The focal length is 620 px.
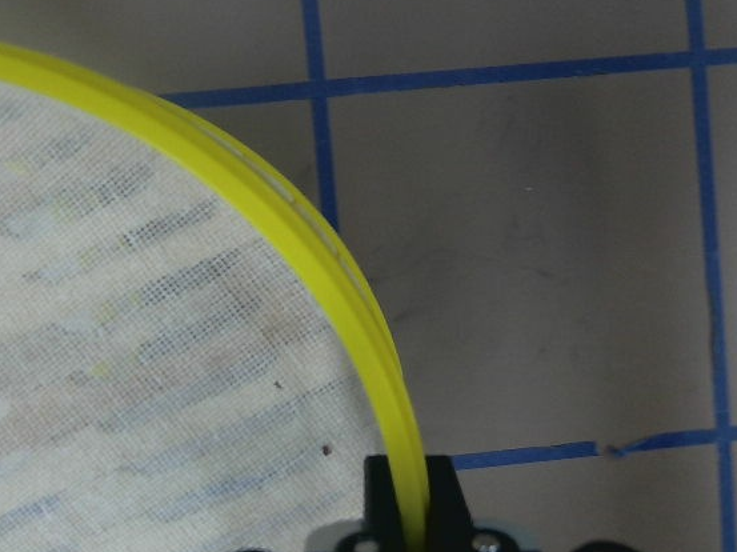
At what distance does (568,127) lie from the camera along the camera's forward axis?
1.232 feet

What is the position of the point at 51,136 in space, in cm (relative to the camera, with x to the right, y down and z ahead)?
(-7.4, -3.3, 14.3)

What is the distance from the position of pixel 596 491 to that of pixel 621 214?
17.7 centimetres

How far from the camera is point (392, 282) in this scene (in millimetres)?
379

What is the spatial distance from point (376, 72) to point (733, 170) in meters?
0.230

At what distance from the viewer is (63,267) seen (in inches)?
6.11

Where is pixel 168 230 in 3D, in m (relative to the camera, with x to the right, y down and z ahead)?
(-0.049, -0.011, 0.150)

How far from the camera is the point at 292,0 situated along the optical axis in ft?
1.185

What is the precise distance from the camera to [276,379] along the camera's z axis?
6.22 inches

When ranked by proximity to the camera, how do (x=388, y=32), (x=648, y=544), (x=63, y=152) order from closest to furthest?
(x=63, y=152) < (x=388, y=32) < (x=648, y=544)

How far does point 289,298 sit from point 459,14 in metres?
0.280

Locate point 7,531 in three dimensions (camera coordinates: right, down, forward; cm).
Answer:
(-9.7, 6.9, 16.6)

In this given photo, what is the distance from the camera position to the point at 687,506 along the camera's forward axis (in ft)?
1.311

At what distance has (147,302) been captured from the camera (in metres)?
0.157

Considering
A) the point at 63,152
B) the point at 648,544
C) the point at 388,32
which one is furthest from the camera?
the point at 648,544

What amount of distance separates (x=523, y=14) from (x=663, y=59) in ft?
0.299

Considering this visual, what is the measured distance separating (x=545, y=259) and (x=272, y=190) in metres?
0.295

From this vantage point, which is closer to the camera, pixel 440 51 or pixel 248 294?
pixel 248 294

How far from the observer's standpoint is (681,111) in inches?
14.87

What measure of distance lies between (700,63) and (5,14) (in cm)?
41.7

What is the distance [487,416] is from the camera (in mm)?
389

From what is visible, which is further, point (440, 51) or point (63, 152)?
point (440, 51)
